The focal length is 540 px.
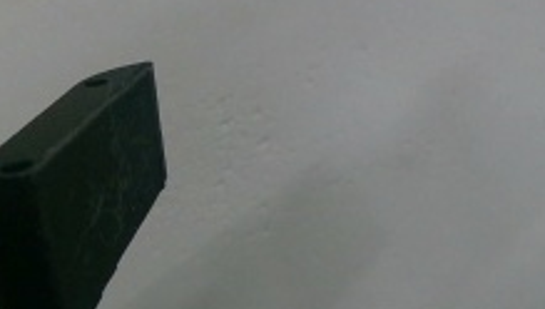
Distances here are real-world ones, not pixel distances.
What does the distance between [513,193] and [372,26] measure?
6.5cm

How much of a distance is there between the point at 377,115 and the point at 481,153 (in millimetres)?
31

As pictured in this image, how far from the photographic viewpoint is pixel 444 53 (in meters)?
0.16

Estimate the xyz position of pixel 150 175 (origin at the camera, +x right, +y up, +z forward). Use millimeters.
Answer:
(-22, -4, 103)

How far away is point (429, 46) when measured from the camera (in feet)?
0.52

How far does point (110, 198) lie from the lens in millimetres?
90

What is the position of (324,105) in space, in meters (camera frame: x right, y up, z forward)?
(0.015, 0.014, 0.155)

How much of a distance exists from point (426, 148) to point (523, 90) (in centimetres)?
3.6

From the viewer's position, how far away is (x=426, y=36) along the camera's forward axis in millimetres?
161

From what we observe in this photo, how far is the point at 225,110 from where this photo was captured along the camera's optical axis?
0.16 meters

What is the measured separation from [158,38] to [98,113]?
85mm

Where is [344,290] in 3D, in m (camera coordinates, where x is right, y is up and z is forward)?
(0.019, -0.034, 0.138)

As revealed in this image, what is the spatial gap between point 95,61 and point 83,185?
9.2 centimetres

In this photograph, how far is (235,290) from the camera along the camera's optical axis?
0.14 metres

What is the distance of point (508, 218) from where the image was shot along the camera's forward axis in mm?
141

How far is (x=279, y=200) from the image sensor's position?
0.483 feet

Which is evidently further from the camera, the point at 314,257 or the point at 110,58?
the point at 110,58

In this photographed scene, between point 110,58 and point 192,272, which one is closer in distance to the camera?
point 192,272

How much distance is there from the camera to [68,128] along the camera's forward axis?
83 mm

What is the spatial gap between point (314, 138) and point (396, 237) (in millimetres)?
35
